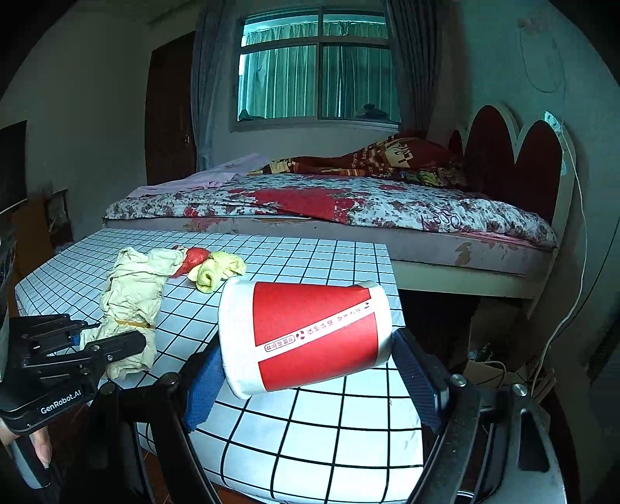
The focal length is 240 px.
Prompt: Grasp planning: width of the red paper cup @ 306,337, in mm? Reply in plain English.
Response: The red paper cup @ 306,337 has a width of 49 millimeters.

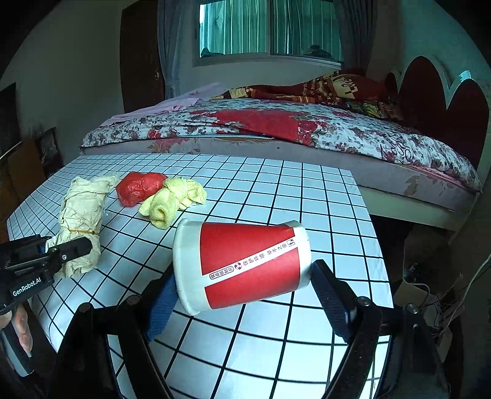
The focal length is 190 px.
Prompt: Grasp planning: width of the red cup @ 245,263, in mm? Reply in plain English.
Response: The red cup @ 245,263 has a width of 49 millimeters.

